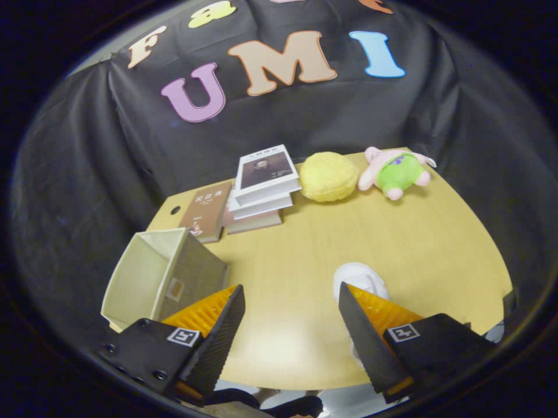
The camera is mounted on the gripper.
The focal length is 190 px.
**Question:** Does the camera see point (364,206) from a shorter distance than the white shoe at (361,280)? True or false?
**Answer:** False

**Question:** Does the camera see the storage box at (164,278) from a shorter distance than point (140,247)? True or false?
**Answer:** True

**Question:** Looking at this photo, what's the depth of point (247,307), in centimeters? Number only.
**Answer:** 34.2

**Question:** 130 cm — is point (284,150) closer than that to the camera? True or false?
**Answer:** True

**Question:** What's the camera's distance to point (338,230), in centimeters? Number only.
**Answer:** 43.0

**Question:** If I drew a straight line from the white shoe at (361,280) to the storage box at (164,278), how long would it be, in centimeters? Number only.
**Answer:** 31.1

